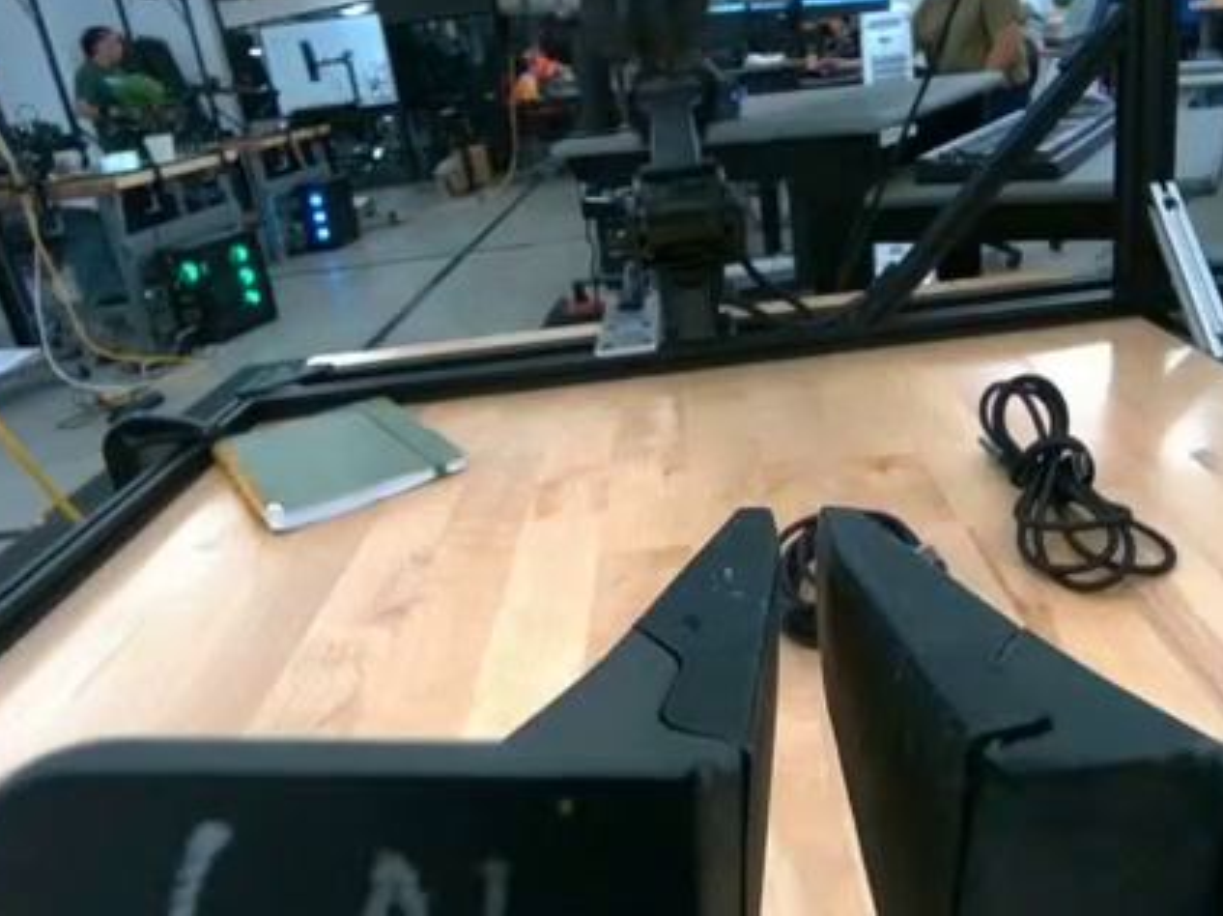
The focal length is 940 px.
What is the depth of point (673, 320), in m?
0.772
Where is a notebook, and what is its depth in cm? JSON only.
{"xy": [317, 465], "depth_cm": 63.8}
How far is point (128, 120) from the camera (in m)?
4.747
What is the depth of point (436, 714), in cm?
38.8
